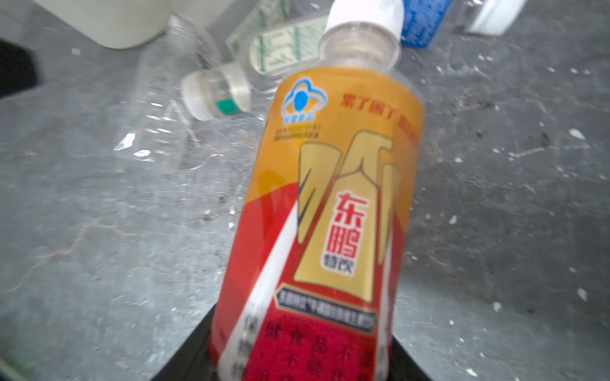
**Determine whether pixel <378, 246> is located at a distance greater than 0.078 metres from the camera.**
Nope

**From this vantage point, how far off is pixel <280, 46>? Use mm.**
Somewhere near 156 millimetres.

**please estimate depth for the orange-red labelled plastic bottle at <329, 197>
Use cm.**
I'd estimate 6 centimetres.

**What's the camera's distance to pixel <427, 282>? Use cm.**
The camera is 17 centimetres from pixel <427, 282>.

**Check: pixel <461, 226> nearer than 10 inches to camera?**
Yep

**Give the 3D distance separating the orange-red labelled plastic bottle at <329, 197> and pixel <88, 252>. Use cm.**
32 centimetres

